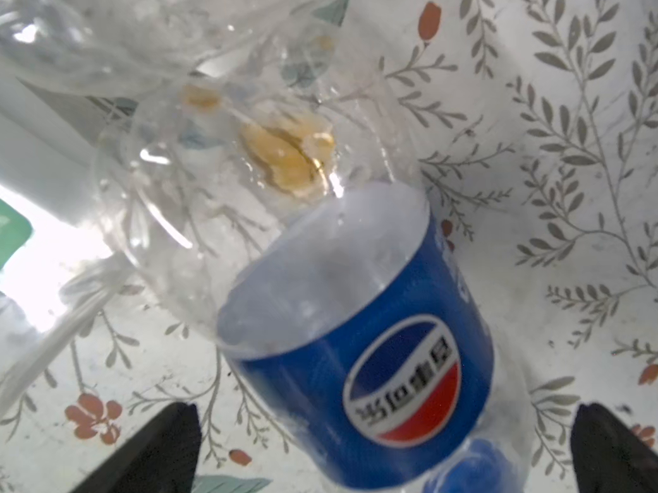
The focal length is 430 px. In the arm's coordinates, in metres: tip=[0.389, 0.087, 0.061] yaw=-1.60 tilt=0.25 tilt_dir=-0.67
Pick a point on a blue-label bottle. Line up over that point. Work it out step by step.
Blue-label bottle: pixel (381, 340)
Spot straight below the gripper: (383, 427)
Offset right in the picture ~ -0.002 m
Offset up in the picture ~ 0.025 m
Picture right, in the arm's axes = (cos(yaw), sin(yaw)) = (cos(-1.60), sin(-1.60)) = (-0.029, -1.000)
Picture up, in the arm's axes = (-sin(yaw), cos(yaw)) = (1.000, -0.029)
Move = offset right * picture right + offset up * picture up = -0.002 * (-0.029, -1.000) + 0.025 * (1.000, -0.029) = (0.025, 0.001) m
New position = tip + move = (0.389, 0.087) + (0.025, 0.001) = (0.414, 0.088) m
Length of the move = sqrt(0.025**2 + 0.001**2) = 0.025 m
Already lined up (within 0.02 m)? 0.025 >= 0.02, so no
